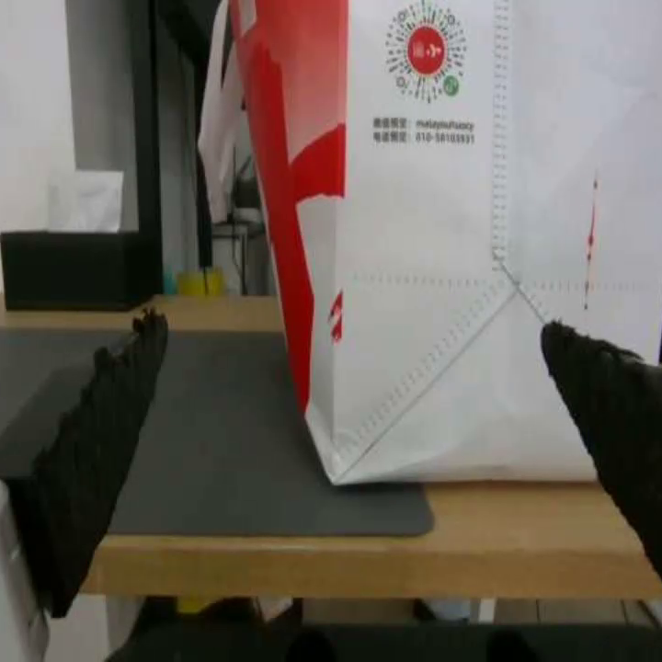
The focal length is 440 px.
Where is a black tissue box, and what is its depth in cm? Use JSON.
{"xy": [53, 269], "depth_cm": 70.4}
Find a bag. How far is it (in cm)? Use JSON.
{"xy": [467, 157], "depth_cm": 25.0}
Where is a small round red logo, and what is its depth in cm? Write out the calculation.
Position in the image: (427, 51)
Endpoints: (407, 50), (445, 50)
Size in pixels = 445 - 407 = 38 px
Actual size: about 2.1 cm
Depth = focal length * actual size / size in pixels = 440 * 2.1 / 38 = 24.3 cm
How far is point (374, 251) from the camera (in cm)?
25.6
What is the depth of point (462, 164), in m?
0.250
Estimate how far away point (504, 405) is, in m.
0.266
